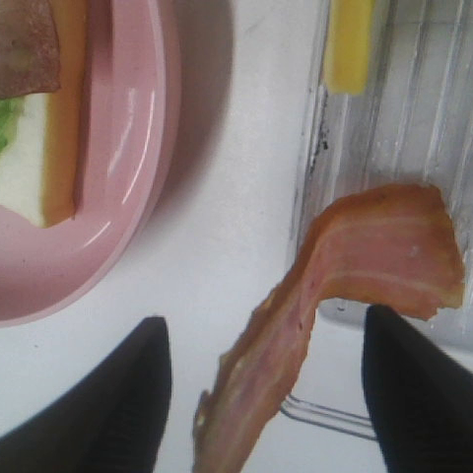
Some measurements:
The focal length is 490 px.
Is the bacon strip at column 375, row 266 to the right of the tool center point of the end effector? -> Yes.
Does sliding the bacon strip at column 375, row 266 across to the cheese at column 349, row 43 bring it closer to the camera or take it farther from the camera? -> closer
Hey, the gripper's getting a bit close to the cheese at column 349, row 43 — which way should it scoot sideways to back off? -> left
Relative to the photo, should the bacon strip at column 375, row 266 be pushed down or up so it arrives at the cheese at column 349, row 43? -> up
